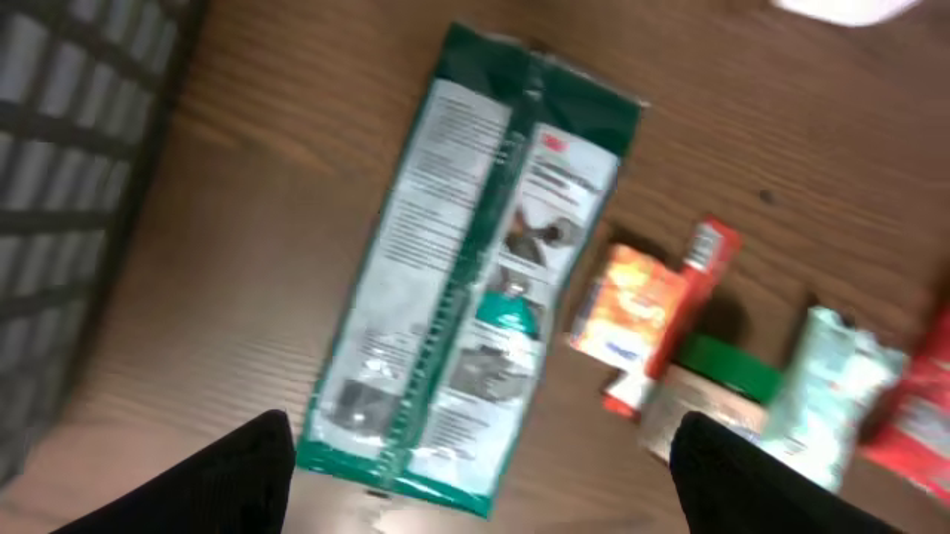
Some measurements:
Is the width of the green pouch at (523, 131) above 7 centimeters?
Yes.
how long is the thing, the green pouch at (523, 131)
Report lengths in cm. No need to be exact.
30 centimeters.
